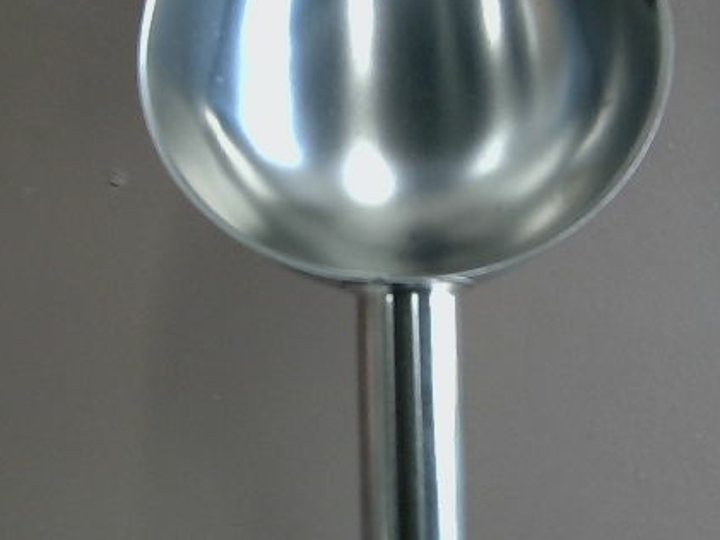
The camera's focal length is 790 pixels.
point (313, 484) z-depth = 32.6 centimetres.
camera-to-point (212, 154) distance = 13.5 centimetres.
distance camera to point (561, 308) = 32.8 centimetres.
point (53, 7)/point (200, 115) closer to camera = Point (200, 115).
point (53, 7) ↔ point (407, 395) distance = 26.3 centimetres.
